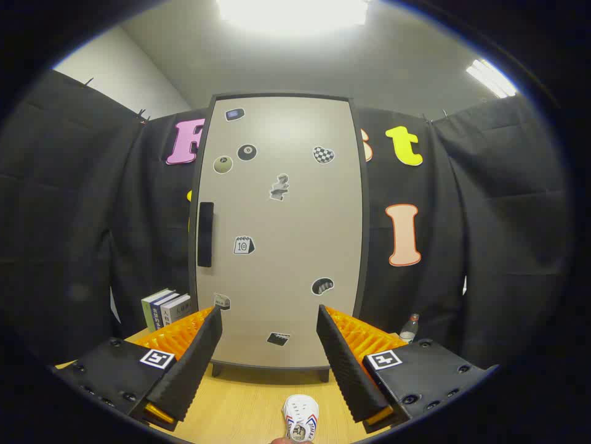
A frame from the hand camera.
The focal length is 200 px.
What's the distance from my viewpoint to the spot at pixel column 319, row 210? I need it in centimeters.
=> ~40.4cm.
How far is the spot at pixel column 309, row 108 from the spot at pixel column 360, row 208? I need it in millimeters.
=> ~301mm.
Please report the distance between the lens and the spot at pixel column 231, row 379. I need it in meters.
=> ~0.410m.
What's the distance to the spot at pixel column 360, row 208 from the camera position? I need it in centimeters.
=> ~40.6cm.
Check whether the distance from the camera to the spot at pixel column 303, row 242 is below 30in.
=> Yes.
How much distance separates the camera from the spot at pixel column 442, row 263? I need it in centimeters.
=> ~73.3cm.
